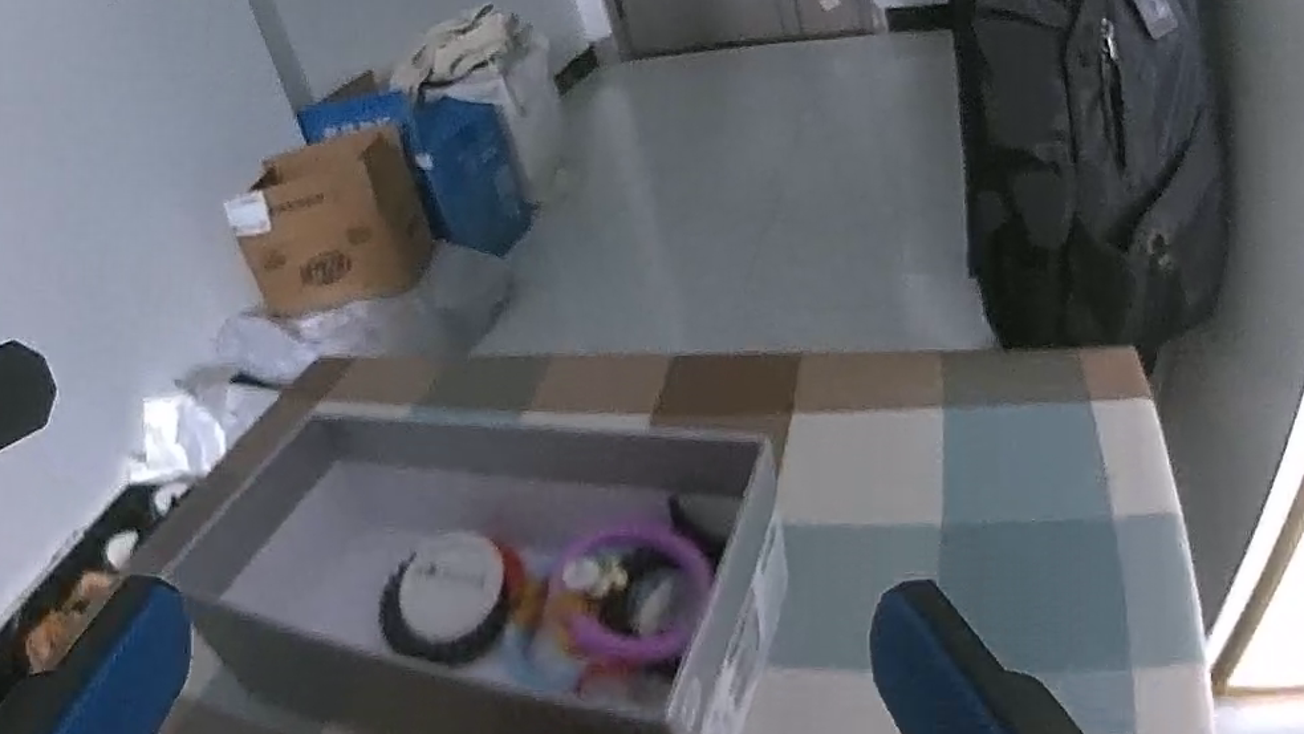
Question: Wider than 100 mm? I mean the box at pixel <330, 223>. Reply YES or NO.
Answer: YES

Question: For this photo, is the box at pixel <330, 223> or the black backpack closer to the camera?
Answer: The black backpack

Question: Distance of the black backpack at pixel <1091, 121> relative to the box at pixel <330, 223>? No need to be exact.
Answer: 1037 mm

